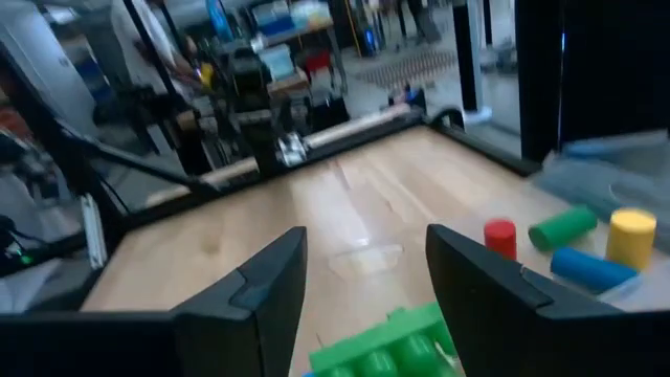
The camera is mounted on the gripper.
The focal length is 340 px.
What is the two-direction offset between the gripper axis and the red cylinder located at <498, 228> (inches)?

right by 5.8 inches; down by 3.7 inches

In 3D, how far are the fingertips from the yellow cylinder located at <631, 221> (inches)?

about 12.0 inches

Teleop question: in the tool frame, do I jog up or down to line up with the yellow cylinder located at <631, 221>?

down

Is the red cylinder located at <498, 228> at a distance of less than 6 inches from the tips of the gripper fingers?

nope

